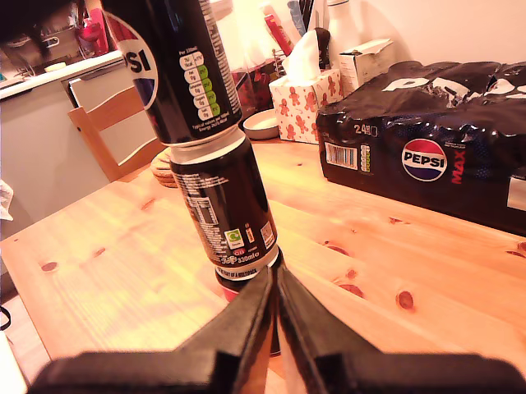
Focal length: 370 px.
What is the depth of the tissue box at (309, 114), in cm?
73.4
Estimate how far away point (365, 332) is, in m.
0.362
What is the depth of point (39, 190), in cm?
157.9
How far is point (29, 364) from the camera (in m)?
0.433
